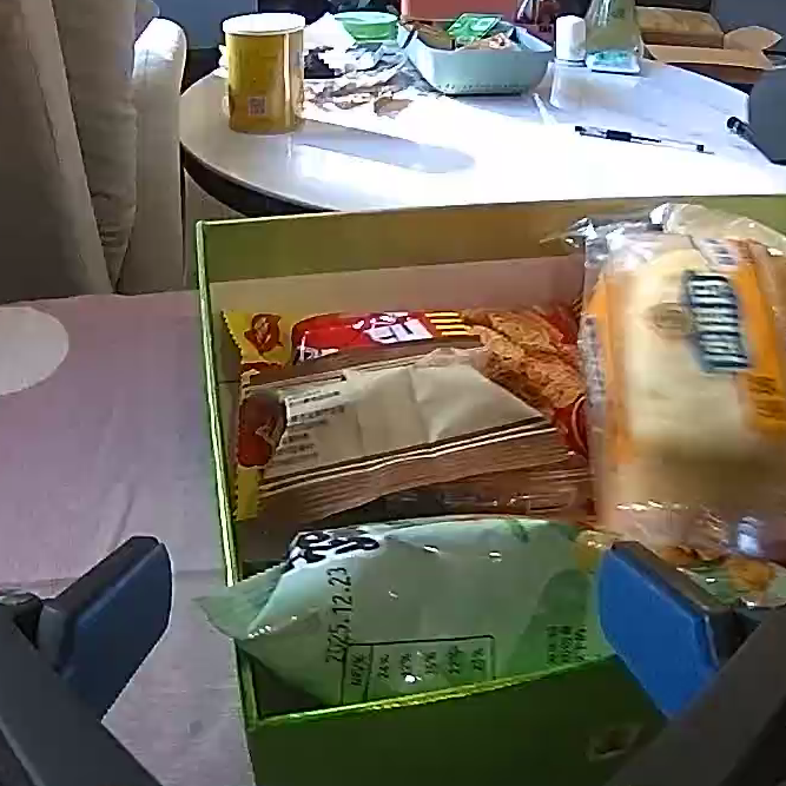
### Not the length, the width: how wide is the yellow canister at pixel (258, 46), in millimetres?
About 80 mm.

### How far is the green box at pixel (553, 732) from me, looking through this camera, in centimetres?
About 15.4 cm.

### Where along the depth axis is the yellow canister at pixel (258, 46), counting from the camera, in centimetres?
About 86.6 cm.

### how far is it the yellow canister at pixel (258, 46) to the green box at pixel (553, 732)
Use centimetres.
About 82.4 cm.

